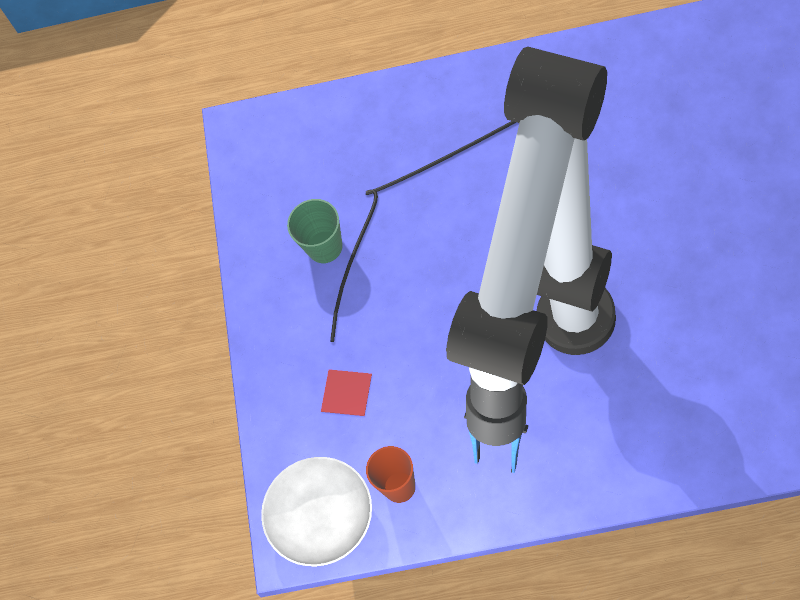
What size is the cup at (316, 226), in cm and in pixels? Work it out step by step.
Physical size ~ 10.5 cm
Endpoints: (297, 205), (340, 252)
Size in pixels = sqrt((340 - 297)**2 + (252 - 205)**2) = 64 px
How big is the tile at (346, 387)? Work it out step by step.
Physical size ~ 6.8 cm
Endpoints: (344, 413), (348, 371)
Size in pixels = sqrt((348 - 344)**2 + (413 - 371)**2) = 42 px
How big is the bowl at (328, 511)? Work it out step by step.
Physical size ~ 16.7 cm
Endpoints: (262, 511), (371, 511)
Size in pixels = 371 - 262 = 109 px
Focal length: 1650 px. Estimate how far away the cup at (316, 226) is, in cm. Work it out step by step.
Distance from the camera = focal length * physical size / size in pixels = 1650 * 10.5 / 64 = 270.7 cm
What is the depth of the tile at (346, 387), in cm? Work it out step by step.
Distance from the camera = focal length * physical size / size in pixels = 1650 * 6.8 / 42 = 267.1 cm
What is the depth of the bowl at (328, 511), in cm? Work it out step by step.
Distance from the camera = focal length * physical size / size in pixels = 1650 * 16.7 / 109 = 252.8 cm
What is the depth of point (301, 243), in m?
2.618
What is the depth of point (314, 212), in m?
2.673
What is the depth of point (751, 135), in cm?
266.8
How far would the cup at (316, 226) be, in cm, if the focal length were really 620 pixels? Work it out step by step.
Distance from the camera = focal length * physical size / size in pixels = 620 * 10.5 / 64 = 101.7 cm
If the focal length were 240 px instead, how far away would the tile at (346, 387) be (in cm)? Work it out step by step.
Distance from the camera = focal length * physical size / size in pixels = 240 * 6.8 / 42 = 38.9 cm
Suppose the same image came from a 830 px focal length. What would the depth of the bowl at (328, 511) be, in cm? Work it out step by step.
Distance from the camera = focal length * physical size / size in pixels = 830 * 16.7 / 109 = 127.2 cm
